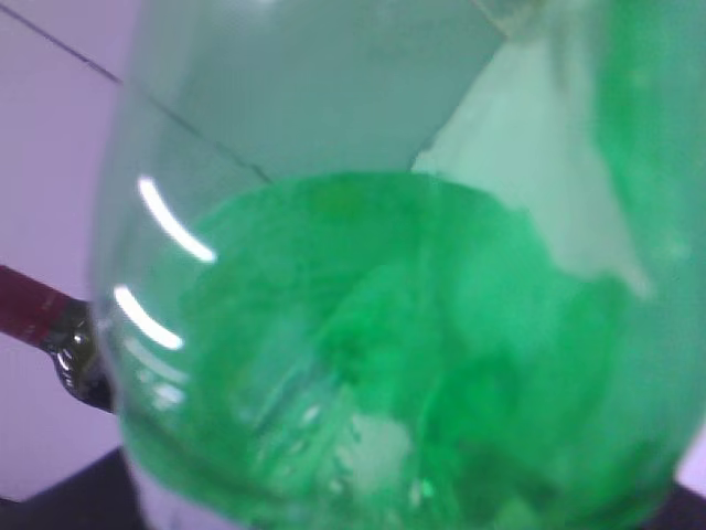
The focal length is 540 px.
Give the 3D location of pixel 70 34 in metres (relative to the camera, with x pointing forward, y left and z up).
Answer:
(0.355, 0.186, 0.139)

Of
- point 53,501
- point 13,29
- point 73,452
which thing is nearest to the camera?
point 53,501

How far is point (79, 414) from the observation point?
47.9 cm

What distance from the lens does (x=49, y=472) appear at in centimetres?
49.4

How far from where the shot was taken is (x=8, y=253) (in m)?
0.41

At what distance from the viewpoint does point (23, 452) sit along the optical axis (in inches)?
19.13

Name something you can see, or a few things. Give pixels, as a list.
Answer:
- green bottle (387, 332)

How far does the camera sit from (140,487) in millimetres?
70

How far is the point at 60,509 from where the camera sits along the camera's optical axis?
0.210 ft

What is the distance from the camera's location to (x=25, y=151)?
0.37 meters

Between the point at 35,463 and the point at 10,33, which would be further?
the point at 35,463

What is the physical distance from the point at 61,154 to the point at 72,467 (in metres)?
0.30

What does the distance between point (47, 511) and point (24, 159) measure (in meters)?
0.38

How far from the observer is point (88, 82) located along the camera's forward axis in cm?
35.9

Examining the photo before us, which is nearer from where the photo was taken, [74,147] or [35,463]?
[74,147]

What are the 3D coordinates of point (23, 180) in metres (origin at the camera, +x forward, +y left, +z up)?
(0.382, 0.233, 0.048)

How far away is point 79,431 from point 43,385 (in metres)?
0.05

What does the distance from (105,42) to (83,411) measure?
1.025ft
